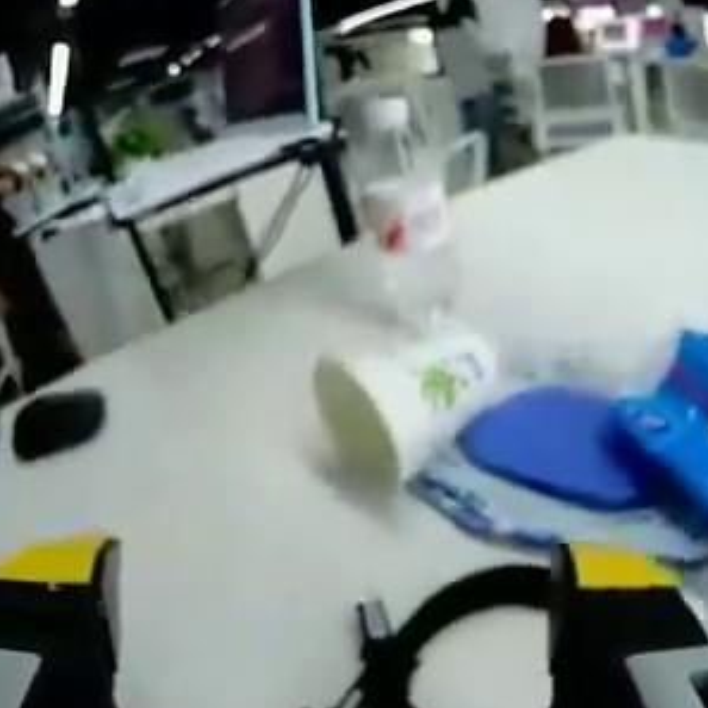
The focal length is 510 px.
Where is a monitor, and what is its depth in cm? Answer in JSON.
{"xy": [268, 58], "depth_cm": 60.2}
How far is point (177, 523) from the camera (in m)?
0.273
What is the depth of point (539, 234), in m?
0.518
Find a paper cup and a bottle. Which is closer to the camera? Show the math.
Paper cup: at (389, 404), depth ≈ 22.4 cm
Bottle: at (401, 177), depth ≈ 35.7 cm
Compare the depths: 22.4 < 35.7
Closer to the camera: paper cup
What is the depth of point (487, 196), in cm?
68.2
